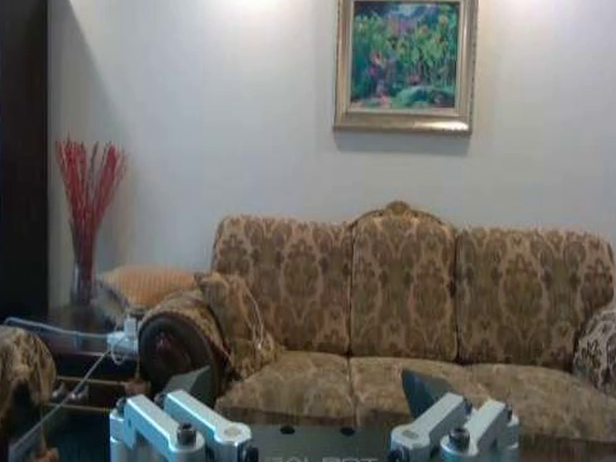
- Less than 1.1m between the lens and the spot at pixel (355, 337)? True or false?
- False.
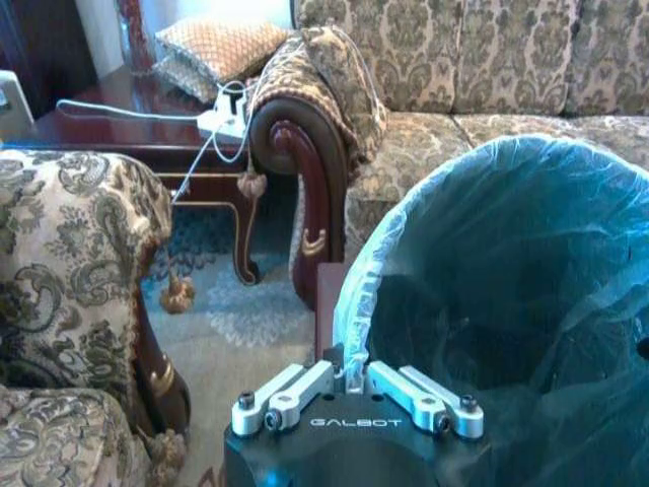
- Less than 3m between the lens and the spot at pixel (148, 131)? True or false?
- True.
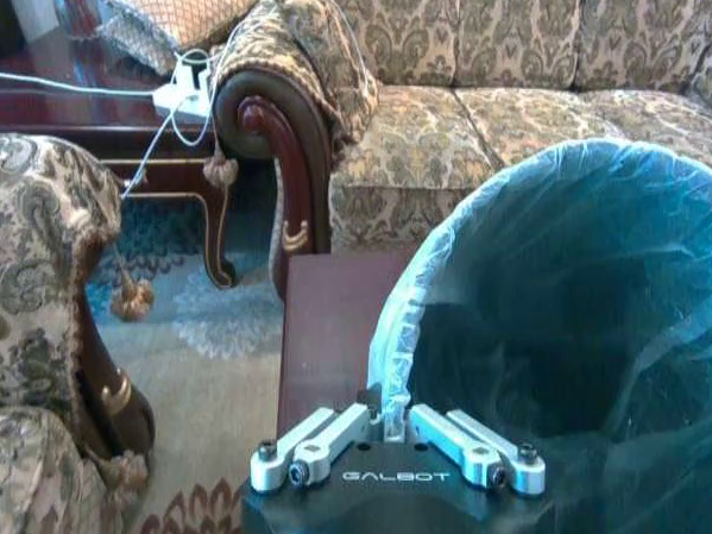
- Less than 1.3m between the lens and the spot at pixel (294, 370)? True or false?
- True.
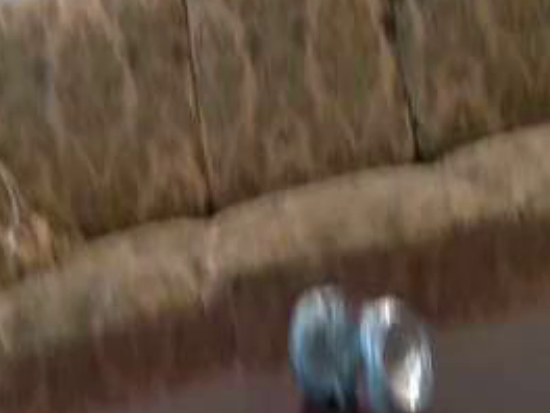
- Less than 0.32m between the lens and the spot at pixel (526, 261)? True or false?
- False.
